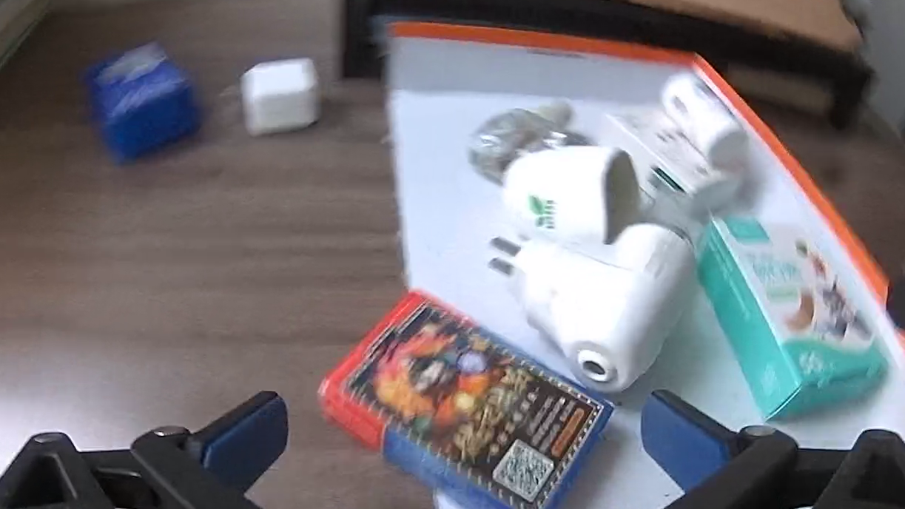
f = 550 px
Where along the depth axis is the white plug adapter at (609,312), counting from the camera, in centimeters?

19.4 centimeters.

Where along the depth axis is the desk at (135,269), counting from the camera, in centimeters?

22.6 centimeters.

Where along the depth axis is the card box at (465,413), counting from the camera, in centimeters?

17.8 centimeters.

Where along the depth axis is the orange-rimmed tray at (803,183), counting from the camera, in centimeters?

27.2 centimeters.

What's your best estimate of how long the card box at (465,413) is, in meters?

My estimate is 0.086 meters.

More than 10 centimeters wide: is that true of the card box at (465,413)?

No.

